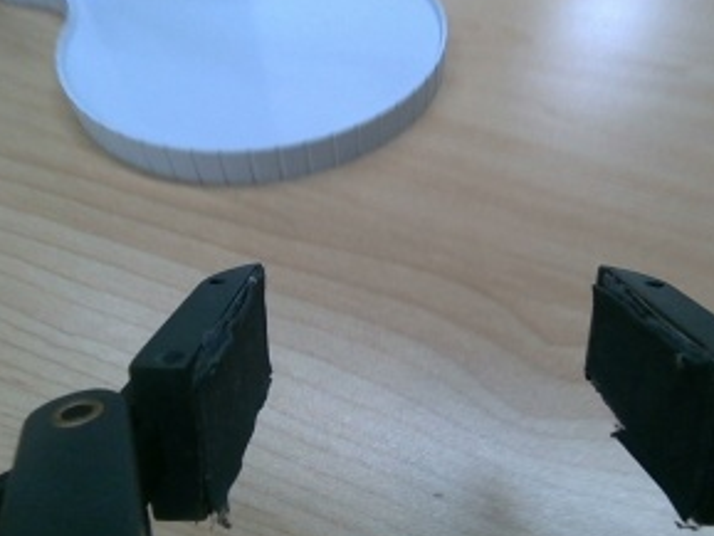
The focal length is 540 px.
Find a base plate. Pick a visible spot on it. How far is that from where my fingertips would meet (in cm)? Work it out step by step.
Where the fingertips would meet: pixel (424, 302), depth ≈ 11.2 cm
Base plate: pixel (258, 60), depth ≈ 22.6 cm
Ahead = object depth - fingertip depth = 22.6 - 11.2 = 11.4 cm
Right of the fingertips ≈ -6.1 cm
Down from the fingertips ≈ -9.5 cm
Distance = √(ahead² + right² + down²) = √(11.4² + (-6.1)² + (-9.5)²) = 16.0 cm
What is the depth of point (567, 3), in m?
0.275
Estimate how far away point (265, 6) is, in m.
0.252
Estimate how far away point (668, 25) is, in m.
0.263
